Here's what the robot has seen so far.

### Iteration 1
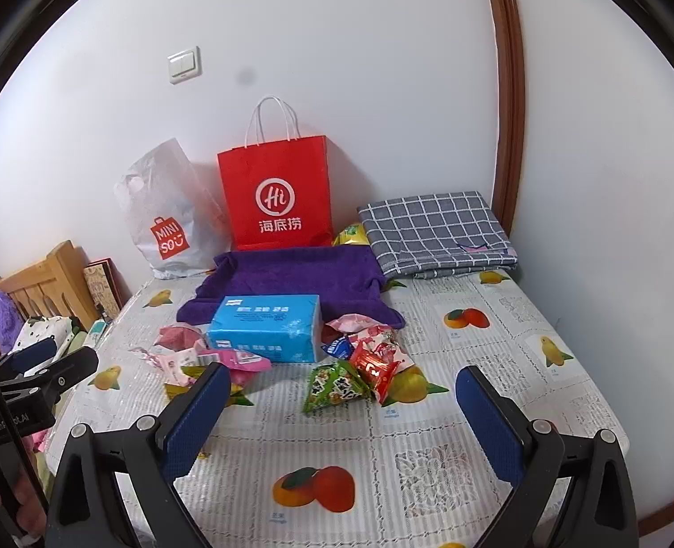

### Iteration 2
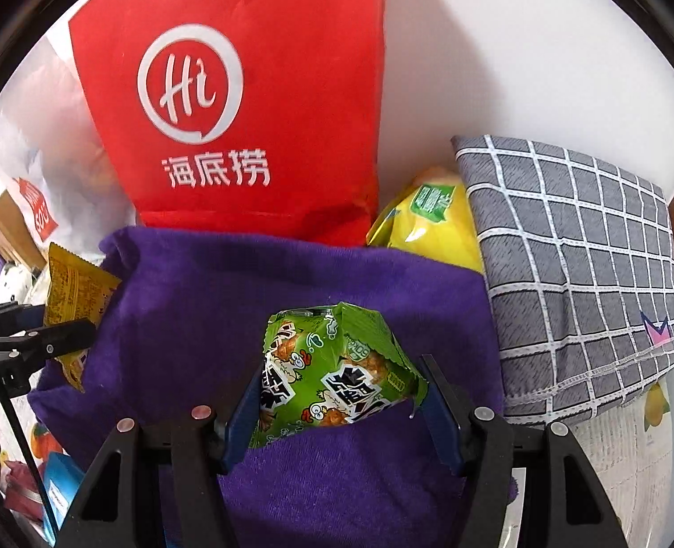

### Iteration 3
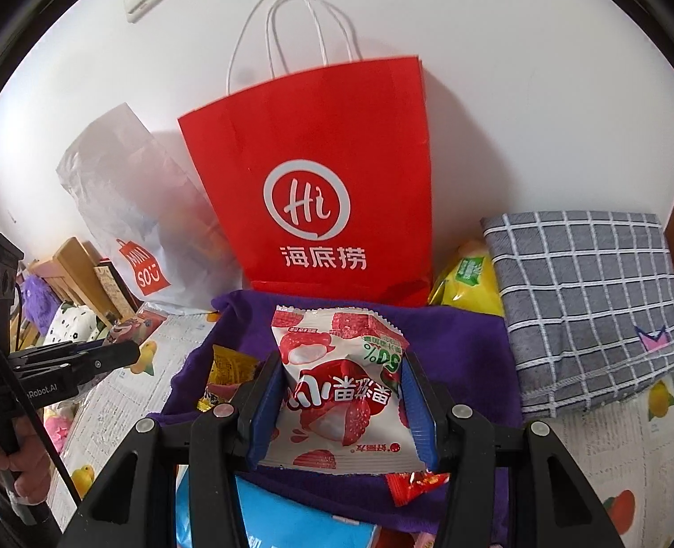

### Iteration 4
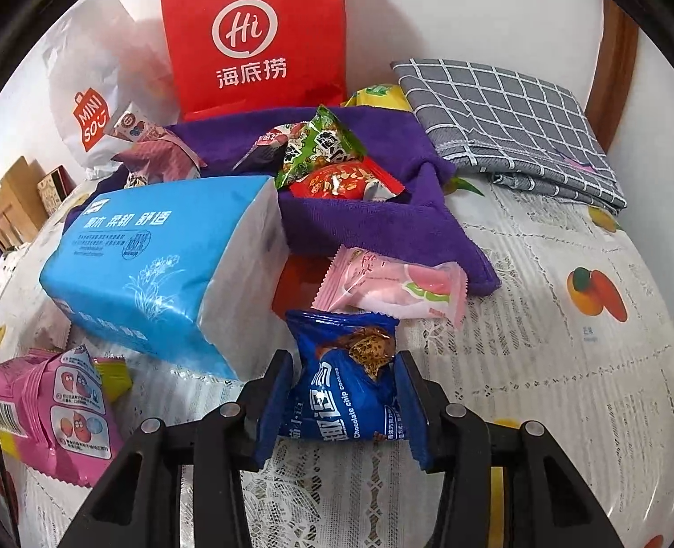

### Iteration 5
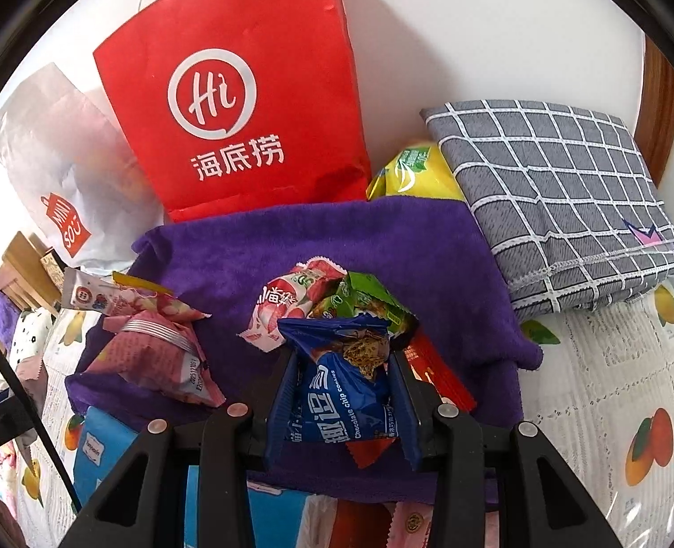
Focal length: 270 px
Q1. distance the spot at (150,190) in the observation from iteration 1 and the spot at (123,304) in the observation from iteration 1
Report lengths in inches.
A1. 23.2

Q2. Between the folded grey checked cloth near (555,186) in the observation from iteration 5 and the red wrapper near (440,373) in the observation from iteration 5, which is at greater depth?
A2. folded grey checked cloth

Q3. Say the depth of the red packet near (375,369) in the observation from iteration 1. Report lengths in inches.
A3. 12.1

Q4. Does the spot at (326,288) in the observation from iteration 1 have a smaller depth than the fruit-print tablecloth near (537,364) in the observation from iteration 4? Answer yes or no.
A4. no

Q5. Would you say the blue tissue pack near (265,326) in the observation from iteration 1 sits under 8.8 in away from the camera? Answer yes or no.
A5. no

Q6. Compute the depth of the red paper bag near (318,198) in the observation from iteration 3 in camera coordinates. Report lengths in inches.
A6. 9.4

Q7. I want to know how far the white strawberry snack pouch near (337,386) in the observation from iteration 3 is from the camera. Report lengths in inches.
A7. 3.7

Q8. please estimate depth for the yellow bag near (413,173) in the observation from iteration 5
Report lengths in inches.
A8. 9.1

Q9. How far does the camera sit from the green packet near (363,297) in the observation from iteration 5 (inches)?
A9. 5.4

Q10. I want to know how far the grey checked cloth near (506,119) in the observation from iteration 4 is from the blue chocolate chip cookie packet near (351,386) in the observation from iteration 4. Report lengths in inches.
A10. 14.2

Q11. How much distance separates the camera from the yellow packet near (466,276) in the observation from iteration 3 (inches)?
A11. 11.0

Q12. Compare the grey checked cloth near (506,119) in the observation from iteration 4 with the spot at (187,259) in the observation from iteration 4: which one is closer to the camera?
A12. spot at (187,259) in the observation from iteration 4

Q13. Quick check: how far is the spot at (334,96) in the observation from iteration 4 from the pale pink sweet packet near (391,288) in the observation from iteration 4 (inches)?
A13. 11.2

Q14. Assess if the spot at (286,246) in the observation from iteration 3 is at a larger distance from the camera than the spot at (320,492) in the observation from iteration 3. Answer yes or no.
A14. yes

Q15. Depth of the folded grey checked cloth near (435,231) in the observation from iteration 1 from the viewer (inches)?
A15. 23.9

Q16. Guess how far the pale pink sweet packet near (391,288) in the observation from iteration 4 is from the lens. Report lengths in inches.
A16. 4.7

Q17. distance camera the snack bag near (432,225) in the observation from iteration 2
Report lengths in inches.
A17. 7.4

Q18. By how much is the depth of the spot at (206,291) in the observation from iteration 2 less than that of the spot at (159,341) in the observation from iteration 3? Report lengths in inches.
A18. 6.1

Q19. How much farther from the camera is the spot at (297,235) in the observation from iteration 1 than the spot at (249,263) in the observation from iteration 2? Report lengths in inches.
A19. 15.8

